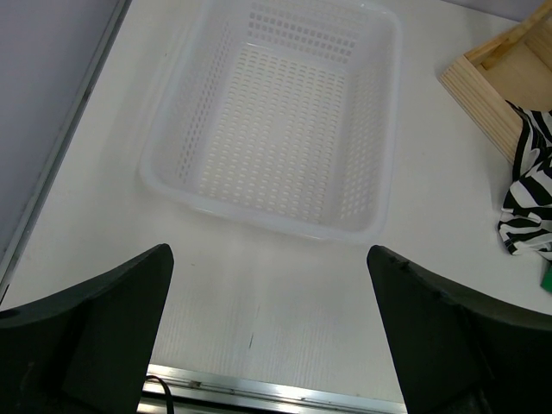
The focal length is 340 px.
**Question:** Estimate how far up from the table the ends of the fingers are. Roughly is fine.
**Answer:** 28 cm

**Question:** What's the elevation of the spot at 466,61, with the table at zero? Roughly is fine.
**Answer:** 5 cm

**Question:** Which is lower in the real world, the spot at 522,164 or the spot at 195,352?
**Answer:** the spot at 195,352

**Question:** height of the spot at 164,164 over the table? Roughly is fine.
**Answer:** 7 cm

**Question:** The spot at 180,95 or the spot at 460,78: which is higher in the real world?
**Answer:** the spot at 180,95

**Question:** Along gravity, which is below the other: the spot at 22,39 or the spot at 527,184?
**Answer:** the spot at 527,184

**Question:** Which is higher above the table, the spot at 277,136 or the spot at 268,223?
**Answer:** the spot at 268,223

